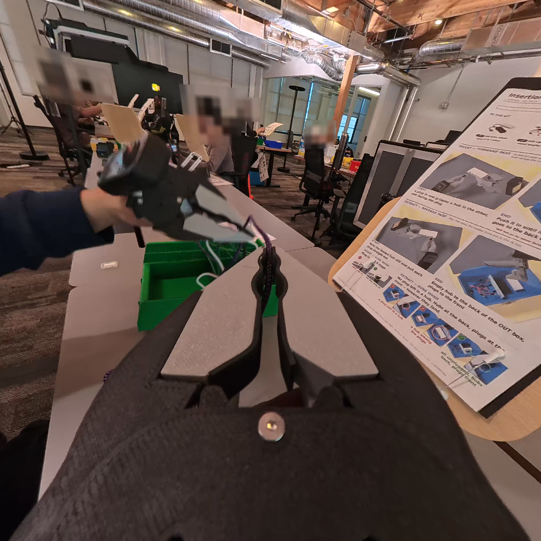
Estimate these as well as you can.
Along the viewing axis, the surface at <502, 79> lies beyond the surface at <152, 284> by 410 centimeters.
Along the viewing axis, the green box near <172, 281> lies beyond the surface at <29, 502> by 24 centimeters.
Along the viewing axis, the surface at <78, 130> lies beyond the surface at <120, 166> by 278 centimeters.
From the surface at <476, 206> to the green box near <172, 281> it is 62 centimeters.
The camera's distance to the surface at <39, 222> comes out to 30 centimeters.
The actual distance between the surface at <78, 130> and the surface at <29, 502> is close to 405 centimeters.
